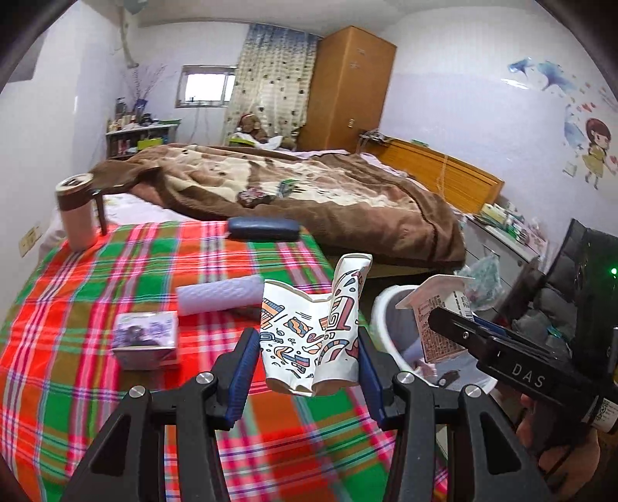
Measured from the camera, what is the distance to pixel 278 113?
2.233 meters

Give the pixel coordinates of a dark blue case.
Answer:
(263, 229)

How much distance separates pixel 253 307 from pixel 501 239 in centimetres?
102.6

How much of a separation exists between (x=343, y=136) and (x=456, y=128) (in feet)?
3.452

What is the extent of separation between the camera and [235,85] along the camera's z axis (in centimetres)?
184.6

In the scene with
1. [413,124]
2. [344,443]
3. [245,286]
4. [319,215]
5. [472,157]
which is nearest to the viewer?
[344,443]

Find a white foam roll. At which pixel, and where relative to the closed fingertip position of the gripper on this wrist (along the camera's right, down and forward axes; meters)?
[220, 297], offset (-0.095, -0.004, 0.122)

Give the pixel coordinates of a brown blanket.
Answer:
(309, 193)

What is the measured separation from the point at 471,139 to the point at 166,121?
2.738 m

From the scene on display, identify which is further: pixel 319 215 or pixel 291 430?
pixel 319 215

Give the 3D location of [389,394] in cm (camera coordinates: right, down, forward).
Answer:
(2.8, 4.1, 6.8)

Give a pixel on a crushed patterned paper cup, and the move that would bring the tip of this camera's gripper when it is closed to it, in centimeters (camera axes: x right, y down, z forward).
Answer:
(309, 340), offset (0.2, 0.3, -0.7)

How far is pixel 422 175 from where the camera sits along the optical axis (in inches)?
58.31

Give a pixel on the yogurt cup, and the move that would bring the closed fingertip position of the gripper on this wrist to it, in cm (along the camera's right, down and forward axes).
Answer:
(439, 347), offset (10.0, 2.3, 2.2)

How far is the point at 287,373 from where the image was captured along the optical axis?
10.5 cm

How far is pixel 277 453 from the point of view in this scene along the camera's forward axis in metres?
0.154

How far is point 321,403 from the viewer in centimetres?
20.2

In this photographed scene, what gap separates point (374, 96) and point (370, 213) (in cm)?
180.5

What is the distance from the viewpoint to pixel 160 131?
5.451 ft

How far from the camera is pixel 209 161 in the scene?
1167mm

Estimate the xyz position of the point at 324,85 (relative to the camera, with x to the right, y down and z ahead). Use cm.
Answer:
(17.7, -185.1, 184.3)

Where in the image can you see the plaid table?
[77, 386]

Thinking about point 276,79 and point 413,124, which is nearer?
point 413,124
